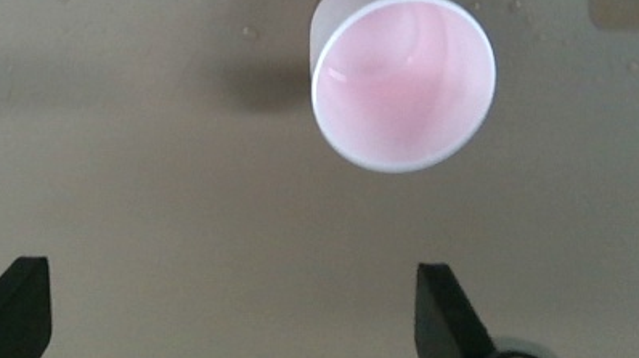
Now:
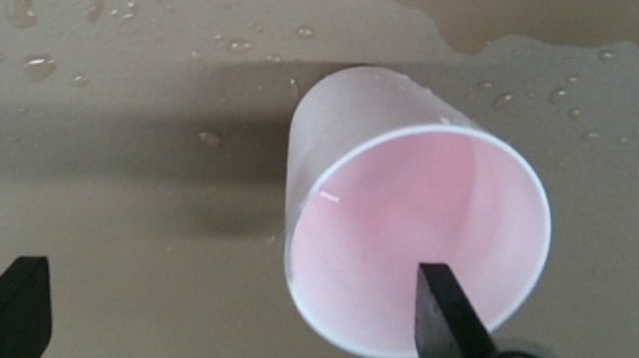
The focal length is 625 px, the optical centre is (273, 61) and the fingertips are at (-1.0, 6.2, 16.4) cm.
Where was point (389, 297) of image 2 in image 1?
[385, 139]
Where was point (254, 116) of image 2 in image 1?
[283, 16]
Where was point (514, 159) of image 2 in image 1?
[473, 26]
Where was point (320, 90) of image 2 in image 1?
out of view
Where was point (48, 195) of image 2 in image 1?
[126, 77]
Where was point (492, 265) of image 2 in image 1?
[455, 111]
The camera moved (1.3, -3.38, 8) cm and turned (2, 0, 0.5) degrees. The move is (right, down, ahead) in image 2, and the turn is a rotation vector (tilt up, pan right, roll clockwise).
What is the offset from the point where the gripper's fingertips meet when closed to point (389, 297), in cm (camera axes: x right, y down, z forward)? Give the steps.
In image 1: (385, 139)
Lens distortion: small
Corrected for the turn = (385, 139) rotated by (-2, 0, -0.5) degrees = (386, 160)
Parallax in y = 160 - 297 = -137 px
Pixels from centre = 160 - 61 = 99 px
Depth = (focal length * move down - pixels from centre * move ahead) / parallax = (625 * (-3.38) - 99 * 8) / (-137) = (-2112.5 - 792) / (-137) = -2904.5 / (-137) = 21.2 cm
Right of the camera = (x - centre x) * depth / focal length = (389 - 273) * 21.2 / 625 = 3.9 cm
Down from the camera = (y - centre y) * depth / focal length = (297 - 61) * 21.2 / 625 = 8.0 cm
Offset = (right, down, depth) - fingertips = (3.9, 8.0, 21.2) - (-1.0, 6.2, 16.4) = (4.9, 1.8, 4.8) cm
Between the fingers? no
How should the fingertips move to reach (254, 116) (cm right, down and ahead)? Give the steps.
In image 1: (283, 16)
Lens distortion: small
Corrected for the turn = (283, 16) rotated by (-2, 0, -0.5) degrees = (283, 38)
Parallax in y = 38 - 116 = -78 px
Pixels from centre = 38 - 61 = -23 px
Depth = (focal length * move down - pixels from centre * move ahead) / parallax = (625 * (-3.38) - (-23) * 8) / (-78) = (-2112.5 - (-184)) / (-78) = -1928.5 / (-78) = 24.7 cm
Right of the camera = (x - centre x) * depth / focal length = (254 - 273) * 24.7 / 625 = -0.8 cm
Down from the camera = (y - centre y) * depth / focal length = (116 - 61) * 24.7 / 625 = 2.2 cm
Offset = (right, down, depth) - fingertips = (-0.8, 2.2, 24.7) - (-1.0, 6.2, 16.4) = (0.2, -4.0, 8.3) cm
Between the fingers? no
